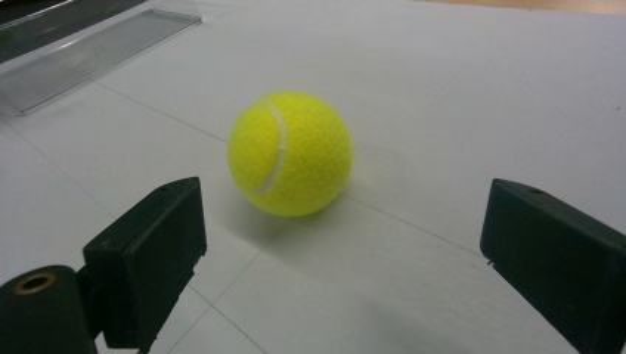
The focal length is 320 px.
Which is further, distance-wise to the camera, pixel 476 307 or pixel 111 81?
pixel 111 81

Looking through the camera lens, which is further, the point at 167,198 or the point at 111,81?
the point at 111,81

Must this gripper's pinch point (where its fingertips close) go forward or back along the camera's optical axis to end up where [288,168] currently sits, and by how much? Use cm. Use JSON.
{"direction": "forward", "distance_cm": 3.4}

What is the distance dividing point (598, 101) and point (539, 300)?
216mm

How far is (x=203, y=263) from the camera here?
0.18m

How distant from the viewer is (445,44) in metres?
0.30

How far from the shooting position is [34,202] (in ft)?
0.77

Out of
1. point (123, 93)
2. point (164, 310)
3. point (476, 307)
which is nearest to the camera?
point (164, 310)

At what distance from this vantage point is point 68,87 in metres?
0.36

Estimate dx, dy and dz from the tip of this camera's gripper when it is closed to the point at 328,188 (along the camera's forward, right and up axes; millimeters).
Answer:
(46, -1, 1)

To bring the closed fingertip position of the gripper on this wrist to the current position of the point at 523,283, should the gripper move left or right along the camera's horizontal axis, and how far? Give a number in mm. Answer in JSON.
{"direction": "right", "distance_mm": 44}

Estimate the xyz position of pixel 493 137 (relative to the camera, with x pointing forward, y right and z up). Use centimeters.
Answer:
(20.8, 11.8, 2.5)

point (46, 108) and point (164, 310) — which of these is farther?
point (46, 108)

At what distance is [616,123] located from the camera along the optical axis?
200mm

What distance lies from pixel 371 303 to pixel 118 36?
503 millimetres

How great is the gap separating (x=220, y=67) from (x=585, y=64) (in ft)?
1.07

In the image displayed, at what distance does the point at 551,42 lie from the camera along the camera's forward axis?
0.914 ft

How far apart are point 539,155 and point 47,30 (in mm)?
651

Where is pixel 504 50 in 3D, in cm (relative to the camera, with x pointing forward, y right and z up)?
(27.9, 16.8, 11.0)

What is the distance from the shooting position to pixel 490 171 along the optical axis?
18.9 centimetres

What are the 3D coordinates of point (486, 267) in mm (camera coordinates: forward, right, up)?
(150, 82, -43)

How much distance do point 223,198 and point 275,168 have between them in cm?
7.6

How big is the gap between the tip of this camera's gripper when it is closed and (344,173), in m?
0.05

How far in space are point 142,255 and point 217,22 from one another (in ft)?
1.48

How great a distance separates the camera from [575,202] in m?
0.17

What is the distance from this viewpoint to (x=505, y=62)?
266 millimetres

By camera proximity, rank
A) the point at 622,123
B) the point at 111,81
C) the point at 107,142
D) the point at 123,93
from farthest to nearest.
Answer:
the point at 111,81, the point at 123,93, the point at 107,142, the point at 622,123
